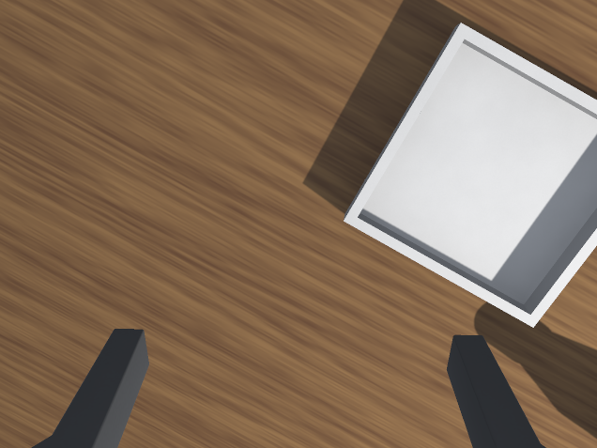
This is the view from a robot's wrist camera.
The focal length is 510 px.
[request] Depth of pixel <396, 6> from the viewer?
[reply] 12.5 in
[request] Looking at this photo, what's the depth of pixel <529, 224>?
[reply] 13.3 in
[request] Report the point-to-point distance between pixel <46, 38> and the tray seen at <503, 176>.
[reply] 12.6 in
